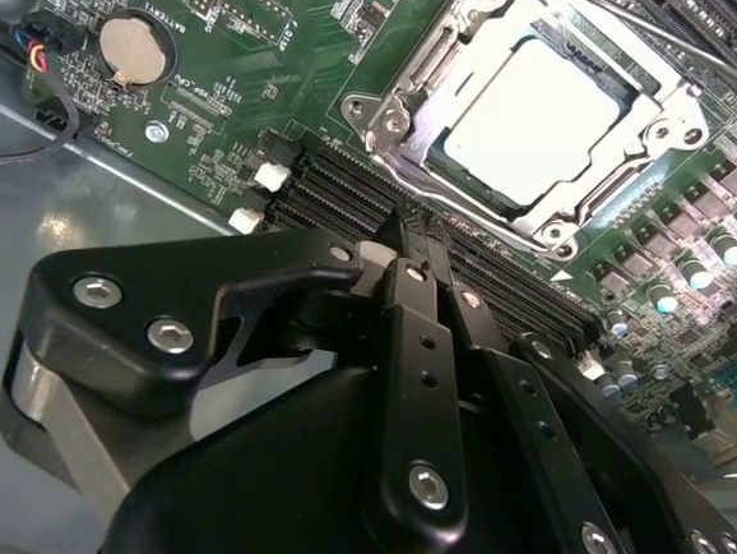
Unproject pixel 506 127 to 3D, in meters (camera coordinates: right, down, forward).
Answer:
(0.043, -0.046, 0.155)

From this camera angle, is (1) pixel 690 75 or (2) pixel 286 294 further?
(1) pixel 690 75

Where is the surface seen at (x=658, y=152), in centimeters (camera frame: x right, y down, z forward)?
(9.3, -4.0, 15.9)

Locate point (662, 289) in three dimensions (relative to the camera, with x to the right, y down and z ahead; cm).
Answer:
(11.4, 0.5, 19.4)

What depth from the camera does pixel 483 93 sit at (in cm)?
15.0

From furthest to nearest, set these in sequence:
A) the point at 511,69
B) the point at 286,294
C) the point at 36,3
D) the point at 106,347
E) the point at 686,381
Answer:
the point at 686,381, the point at 36,3, the point at 511,69, the point at 286,294, the point at 106,347

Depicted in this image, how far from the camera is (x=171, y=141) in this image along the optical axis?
175 mm

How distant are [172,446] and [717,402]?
0.803 feet

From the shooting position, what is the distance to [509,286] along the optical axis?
20.0 centimetres

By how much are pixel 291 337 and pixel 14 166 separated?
11.3cm

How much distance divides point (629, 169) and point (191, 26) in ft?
0.478

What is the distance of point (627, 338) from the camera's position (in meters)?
0.213

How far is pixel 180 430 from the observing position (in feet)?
0.232

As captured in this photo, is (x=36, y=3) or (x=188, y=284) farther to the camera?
(x=36, y=3)

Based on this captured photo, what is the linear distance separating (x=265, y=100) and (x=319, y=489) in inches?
5.26

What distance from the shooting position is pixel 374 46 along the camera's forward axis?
151 millimetres

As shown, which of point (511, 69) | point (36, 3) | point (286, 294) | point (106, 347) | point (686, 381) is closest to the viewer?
point (106, 347)

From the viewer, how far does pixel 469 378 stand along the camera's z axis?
4.07 inches

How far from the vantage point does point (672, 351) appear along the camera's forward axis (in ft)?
0.712

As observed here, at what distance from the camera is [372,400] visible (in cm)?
8.1

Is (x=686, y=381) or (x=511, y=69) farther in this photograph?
(x=686, y=381)

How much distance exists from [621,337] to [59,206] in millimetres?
217
